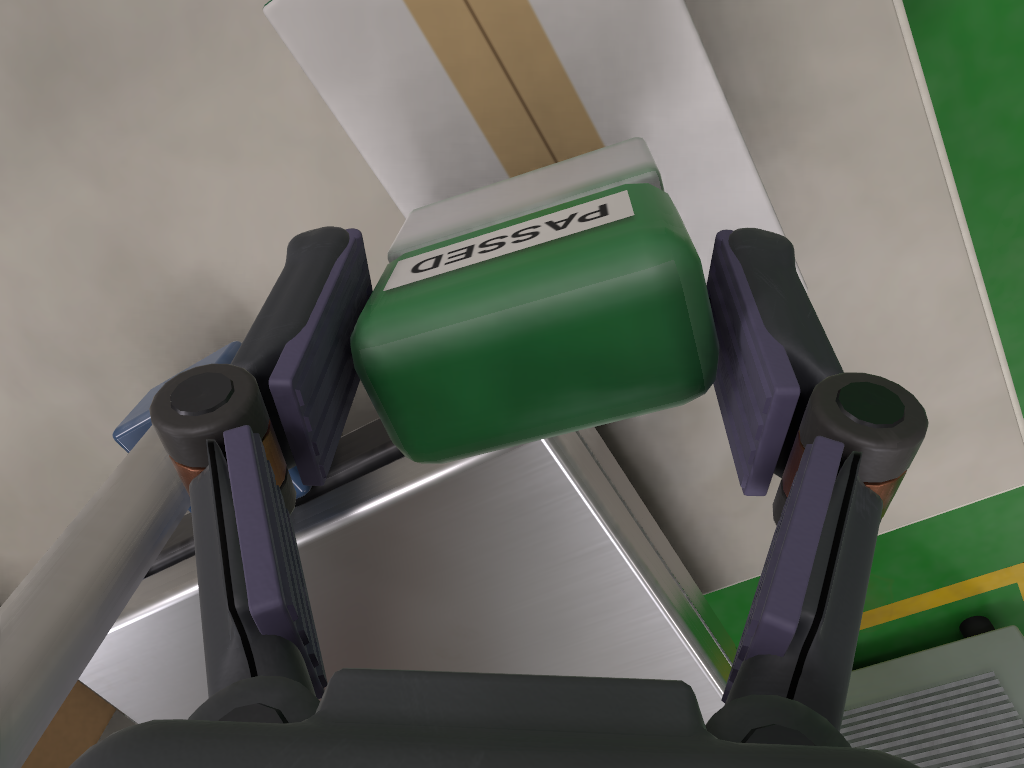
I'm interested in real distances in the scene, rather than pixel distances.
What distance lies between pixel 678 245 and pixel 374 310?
0.050 m

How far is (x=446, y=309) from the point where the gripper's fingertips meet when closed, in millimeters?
26

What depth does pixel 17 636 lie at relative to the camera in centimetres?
21.0

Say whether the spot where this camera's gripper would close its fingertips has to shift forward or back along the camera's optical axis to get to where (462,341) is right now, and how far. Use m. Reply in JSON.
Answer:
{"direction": "back", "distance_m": 0.022}

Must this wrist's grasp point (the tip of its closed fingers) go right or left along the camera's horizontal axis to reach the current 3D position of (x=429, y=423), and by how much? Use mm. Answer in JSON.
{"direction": "left", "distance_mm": 18}

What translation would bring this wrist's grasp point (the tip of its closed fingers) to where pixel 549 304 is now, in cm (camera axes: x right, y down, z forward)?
(0.1, 0.1, -2.6)

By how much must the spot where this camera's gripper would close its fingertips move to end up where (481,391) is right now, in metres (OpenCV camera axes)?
(-0.009, 0.015, -0.018)

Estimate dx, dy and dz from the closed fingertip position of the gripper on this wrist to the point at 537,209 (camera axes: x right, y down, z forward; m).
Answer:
(0.001, -0.021, 0.007)

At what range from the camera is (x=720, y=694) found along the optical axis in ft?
1.163

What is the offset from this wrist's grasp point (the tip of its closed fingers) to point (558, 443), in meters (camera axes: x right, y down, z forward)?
(0.014, 0.037, 0.146)

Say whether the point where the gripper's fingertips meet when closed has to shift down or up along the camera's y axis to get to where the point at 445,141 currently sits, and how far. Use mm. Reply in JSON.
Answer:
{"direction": "up", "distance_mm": 51}

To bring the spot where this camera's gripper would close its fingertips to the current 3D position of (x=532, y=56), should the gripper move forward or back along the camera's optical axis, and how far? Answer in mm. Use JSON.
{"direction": "forward", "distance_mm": 44}

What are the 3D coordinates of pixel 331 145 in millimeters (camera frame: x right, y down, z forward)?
(-76, -100, 303)

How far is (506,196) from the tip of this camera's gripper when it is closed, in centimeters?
3.3

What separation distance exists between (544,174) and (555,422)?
0.066 metres

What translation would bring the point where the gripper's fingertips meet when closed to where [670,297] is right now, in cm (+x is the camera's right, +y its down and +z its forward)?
(1.9, 0.1, -2.8)

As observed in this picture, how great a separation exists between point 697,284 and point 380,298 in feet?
0.171

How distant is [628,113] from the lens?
0.186 meters

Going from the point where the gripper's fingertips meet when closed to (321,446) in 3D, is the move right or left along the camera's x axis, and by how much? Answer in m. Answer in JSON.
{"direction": "left", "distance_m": 0.035}

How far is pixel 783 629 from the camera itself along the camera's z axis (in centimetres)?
7.5
